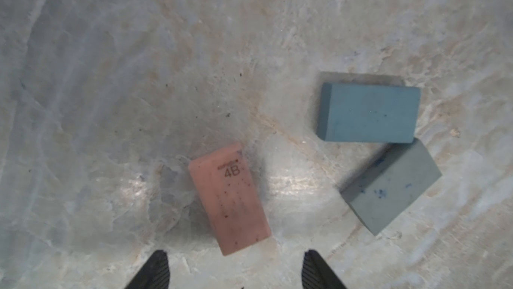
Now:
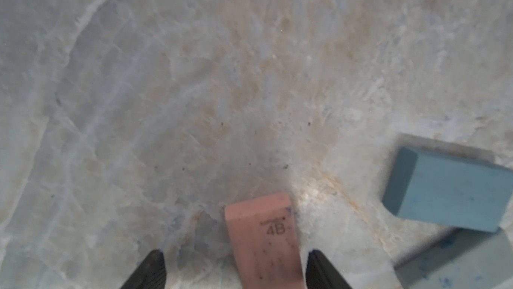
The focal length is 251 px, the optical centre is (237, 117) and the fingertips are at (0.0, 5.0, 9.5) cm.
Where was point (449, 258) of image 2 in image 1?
[380, 172]
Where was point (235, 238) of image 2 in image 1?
[199, 184]
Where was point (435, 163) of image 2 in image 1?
[346, 90]
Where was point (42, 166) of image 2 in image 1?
[17, 145]
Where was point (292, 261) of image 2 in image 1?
[250, 198]
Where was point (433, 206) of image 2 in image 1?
[353, 127]
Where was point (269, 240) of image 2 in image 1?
[227, 182]
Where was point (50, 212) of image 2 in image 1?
[30, 186]
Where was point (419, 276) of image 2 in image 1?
[358, 192]
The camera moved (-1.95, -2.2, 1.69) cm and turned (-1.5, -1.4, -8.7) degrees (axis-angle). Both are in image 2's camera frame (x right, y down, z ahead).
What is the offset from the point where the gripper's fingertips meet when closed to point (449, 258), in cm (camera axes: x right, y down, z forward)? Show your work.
Match in image 1: (380, 172)
Lens distortion: small
Corrected for the turn = (380, 172) rotated by (1.5, 1.4, 8.7) degrees = (378, 187)
Shift in x = 378 − 449 = -71 px
Pixels from centre = 378 − 237 = 141 px
Depth = (focal length × move right − pixels from centre × move ahead) / shift = (251 × (-1.95) − 141 × 1.69) / (-71) = (-489.45 − 238.29) / (-71) = -727.74 / (-71) = 10.2 cm
Right of the camera ≈ 8.7 cm
Down from the camera ≈ 5.4 cm
Offset = (right, down, depth) − fingertips = (8.7, 5.4, 10.2) − (0.0, 5.0, 9.5) = (8.7, 0.4, 0.7) cm
Would closing now pinch that exact spot? no
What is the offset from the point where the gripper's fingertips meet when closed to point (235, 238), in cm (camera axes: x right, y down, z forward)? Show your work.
Match in image 1: (199, 184)
Lens distortion: small
Corrected for the turn = (199, 184) rotated by (1.5, 1.4, 8.7) degrees = (196, 171)
Shift in y = 171 − 238 = -67 px
Pixels from centre = 171 − 117 = 54 px
Depth = (focal length × move down − pixels from centre × move ahead) / shift = (251 × (-2.2) − 54 × 1.69) / (-67) = (-552.2 − 91.26) / (-67) = -643.46 / (-67) = 9.6 cm
Right of the camera ≈ -0.1 cm
Down from the camera ≈ 4.3 cm
Offset = (right, down, depth) − fingertips = (-0.1, 4.3, 9.6) − (0.0, 5.0, 9.5) = (-0.1, -0.7, 0.1) cm
Would closing now pinch that exact spot? yes
